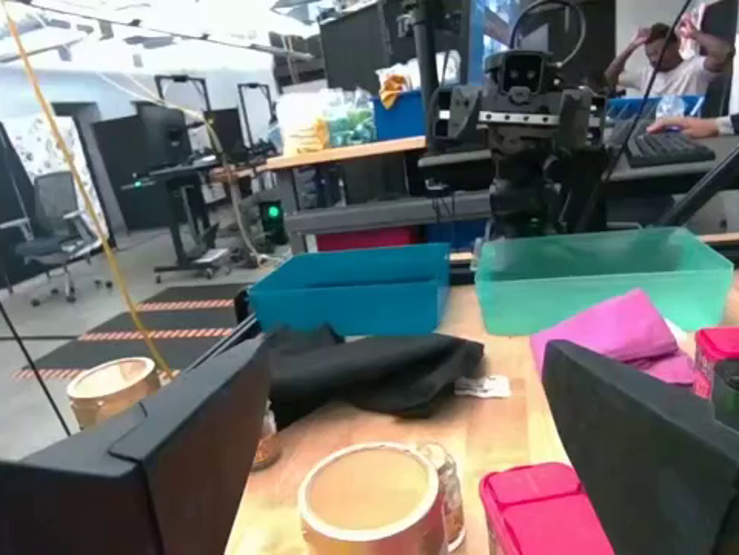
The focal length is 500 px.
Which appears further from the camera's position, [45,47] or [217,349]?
[45,47]

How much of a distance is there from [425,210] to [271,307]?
6.063 ft

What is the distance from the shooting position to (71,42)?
488.2 cm

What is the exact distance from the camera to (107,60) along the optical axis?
5.08 metres

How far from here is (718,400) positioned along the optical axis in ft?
1.00

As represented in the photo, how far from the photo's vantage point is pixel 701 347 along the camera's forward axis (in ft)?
1.12

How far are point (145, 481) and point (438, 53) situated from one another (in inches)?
57.97

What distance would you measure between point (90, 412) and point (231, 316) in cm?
315.6

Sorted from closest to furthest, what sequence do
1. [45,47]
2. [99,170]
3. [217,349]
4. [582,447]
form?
[582,447] → [217,349] → [45,47] → [99,170]

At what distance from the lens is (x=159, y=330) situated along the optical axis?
3.36m

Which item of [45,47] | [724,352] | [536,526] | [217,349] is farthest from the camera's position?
[45,47]

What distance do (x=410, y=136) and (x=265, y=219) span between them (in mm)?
2879

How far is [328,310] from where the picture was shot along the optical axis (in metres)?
0.63

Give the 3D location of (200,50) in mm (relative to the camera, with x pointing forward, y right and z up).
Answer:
(5333, -1822, 2448)

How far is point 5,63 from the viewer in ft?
16.94

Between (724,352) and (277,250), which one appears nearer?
(724,352)

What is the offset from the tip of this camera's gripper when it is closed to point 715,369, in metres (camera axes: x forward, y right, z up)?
(0.198, 0.204, -0.036)

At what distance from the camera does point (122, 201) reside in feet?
18.09

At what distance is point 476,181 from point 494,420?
40.40 inches

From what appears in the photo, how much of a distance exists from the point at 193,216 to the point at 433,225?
3.10m

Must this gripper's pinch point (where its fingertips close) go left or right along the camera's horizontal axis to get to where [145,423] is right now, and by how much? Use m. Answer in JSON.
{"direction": "left", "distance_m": 0.038}

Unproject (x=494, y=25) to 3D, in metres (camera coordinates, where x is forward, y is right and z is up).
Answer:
(1.364, 0.340, 0.684)

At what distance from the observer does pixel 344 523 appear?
0.638 ft

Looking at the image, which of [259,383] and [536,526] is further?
[536,526]

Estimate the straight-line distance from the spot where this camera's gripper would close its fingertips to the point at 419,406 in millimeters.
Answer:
334

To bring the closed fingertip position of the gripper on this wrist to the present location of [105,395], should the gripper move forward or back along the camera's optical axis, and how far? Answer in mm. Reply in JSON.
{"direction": "forward", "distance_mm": 214}

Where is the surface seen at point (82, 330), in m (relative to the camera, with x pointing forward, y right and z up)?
(3.553, -2.088, -0.386)
